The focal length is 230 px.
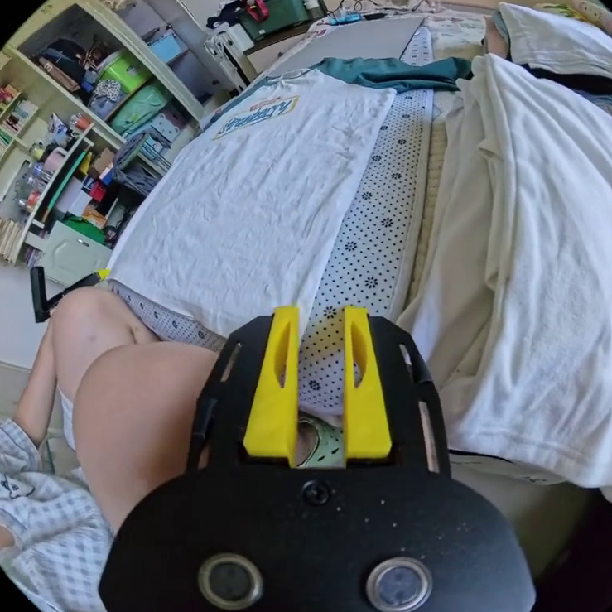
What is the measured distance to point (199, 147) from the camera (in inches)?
23.52

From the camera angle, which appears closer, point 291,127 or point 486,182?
point 486,182

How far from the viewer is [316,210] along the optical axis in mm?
308

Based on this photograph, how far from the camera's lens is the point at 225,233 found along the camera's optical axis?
36.7 cm

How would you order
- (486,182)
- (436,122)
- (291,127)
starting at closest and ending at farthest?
(486,182) → (436,122) → (291,127)

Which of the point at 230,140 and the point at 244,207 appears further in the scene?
the point at 230,140

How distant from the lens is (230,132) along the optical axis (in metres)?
0.55

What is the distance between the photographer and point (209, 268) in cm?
35.1

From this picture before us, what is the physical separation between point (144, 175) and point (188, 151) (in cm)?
182.8

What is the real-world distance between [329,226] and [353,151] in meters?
0.16

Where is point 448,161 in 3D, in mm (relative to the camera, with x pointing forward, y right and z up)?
(243, 187, 196)

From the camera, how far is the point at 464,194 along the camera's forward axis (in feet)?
0.69

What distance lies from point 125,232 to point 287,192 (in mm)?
578

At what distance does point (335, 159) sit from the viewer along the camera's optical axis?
33.6 cm

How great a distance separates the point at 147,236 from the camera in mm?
504

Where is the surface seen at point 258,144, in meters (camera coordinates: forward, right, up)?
(0.441, -0.108, 0.353)

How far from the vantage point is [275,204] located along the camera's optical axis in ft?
1.13

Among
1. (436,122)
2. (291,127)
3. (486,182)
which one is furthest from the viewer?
(291,127)

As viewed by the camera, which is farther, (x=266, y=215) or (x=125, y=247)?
(x=125, y=247)

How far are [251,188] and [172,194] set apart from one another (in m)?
0.31

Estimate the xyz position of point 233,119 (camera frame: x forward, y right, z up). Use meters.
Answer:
(0.588, -0.239, 0.585)

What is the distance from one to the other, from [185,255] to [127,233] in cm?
39.2

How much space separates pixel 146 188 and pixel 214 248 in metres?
2.26
